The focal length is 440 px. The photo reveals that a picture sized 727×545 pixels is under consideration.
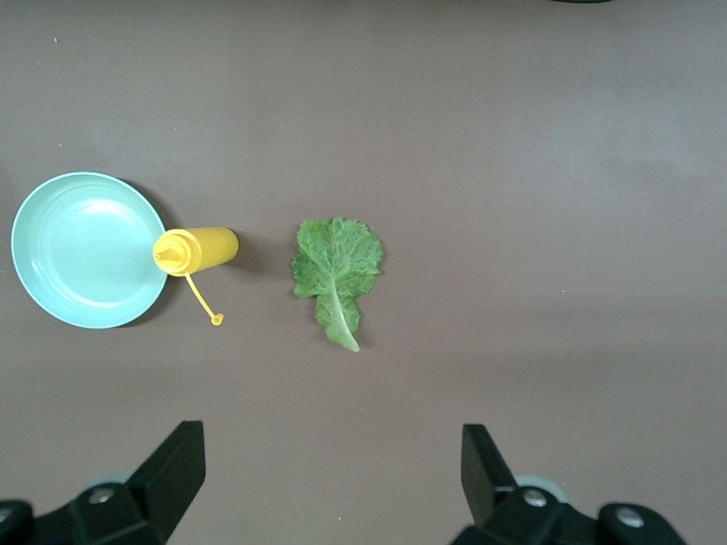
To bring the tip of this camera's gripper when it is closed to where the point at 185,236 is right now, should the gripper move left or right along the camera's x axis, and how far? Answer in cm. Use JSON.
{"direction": "left", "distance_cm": 16.7}

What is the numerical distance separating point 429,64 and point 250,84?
0.225 metres

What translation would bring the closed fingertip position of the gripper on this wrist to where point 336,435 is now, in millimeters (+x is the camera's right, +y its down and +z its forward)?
(-31, 165, 448)

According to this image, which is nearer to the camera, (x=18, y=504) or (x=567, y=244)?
(x=18, y=504)

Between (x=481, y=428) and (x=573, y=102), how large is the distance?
1.757 ft

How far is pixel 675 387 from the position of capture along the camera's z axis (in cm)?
60.1

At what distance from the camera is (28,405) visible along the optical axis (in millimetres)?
607

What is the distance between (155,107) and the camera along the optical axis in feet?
1.804

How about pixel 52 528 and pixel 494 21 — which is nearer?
pixel 52 528

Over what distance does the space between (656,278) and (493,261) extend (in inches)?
8.64

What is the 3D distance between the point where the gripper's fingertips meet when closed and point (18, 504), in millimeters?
94

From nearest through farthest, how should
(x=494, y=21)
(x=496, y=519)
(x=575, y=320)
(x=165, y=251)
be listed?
(x=496, y=519) → (x=165, y=251) → (x=494, y=21) → (x=575, y=320)

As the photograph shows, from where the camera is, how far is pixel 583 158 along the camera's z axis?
558 mm

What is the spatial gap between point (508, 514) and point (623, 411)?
2.025ft

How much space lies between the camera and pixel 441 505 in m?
0.627

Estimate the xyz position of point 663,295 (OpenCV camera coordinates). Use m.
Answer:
(0.398, 0.028, 0.583)

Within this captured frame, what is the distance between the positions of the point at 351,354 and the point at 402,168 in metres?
0.255

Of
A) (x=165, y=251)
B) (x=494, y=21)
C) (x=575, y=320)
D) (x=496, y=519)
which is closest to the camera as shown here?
(x=496, y=519)

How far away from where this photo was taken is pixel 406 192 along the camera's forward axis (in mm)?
565

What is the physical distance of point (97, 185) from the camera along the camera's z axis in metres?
0.550

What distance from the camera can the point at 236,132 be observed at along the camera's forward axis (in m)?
0.554

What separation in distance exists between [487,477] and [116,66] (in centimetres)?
63.2

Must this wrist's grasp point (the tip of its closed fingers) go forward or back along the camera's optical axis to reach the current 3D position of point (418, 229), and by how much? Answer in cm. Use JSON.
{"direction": "forward", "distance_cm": 40.8}

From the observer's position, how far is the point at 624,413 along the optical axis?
23.89 inches

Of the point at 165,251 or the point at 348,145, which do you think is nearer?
the point at 165,251

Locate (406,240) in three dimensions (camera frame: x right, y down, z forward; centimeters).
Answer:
(5.2, -4.5, 57.3)

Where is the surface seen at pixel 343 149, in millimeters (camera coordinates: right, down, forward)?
(-29, -159, 557)
